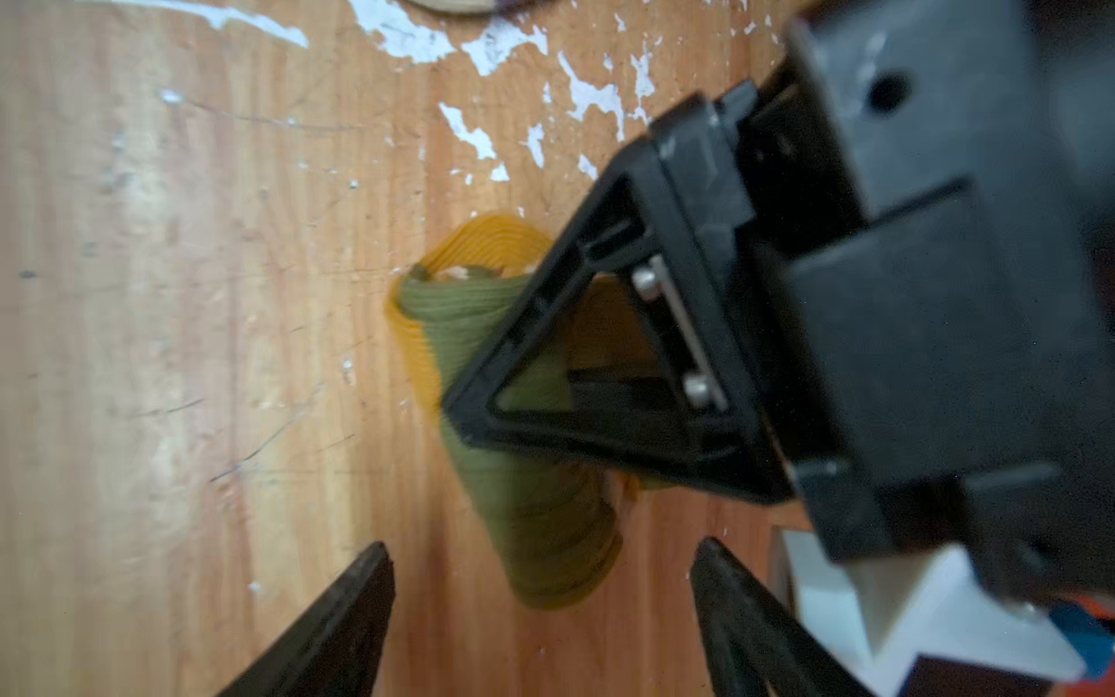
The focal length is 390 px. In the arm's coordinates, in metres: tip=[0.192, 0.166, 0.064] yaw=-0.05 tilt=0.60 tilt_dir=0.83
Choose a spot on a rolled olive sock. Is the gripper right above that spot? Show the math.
Rolled olive sock: pixel (531, 512)
Going straight down, the gripper lands at: (522, 535)
Offset right in the picture ≈ 0.003 m
Offset up in the picture ≈ 0.006 m
Picture right, in the arm's axes = (cos(yaw), sin(yaw)) = (cos(-0.05), sin(-0.05)) = (0.999, -0.050)
Picture up, in the arm's axes = (-sin(yaw), cos(yaw)) = (0.050, 0.999)
Move = offset right · picture right + offset up · picture up = 0.003 · (0.999, -0.050) + 0.006 · (0.050, 0.999) = (0.003, 0.006) m
Target = tip + move = (0.192, 0.166) + (0.003, 0.006) = (0.195, 0.172) m
Length of the move = √(0.003² + 0.006²) = 0.007 m
Lined up (within 0.02 m)? 0.007 < 0.02, so yes
